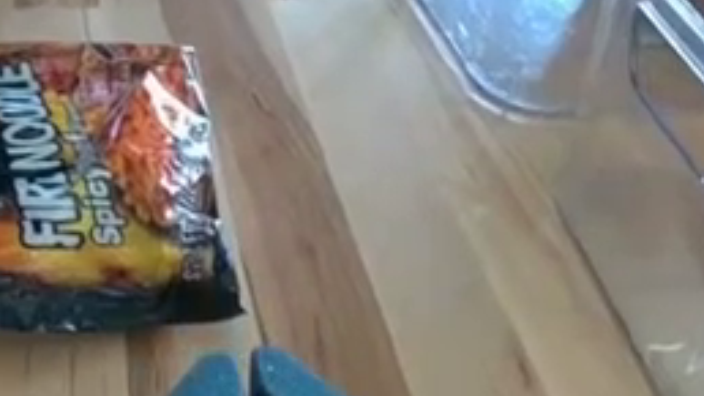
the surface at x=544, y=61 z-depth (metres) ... 0.462
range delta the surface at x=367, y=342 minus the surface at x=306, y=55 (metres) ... -0.139
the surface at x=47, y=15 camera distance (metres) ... 0.431
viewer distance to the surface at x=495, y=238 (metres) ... 0.353
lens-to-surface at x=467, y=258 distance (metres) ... 0.341
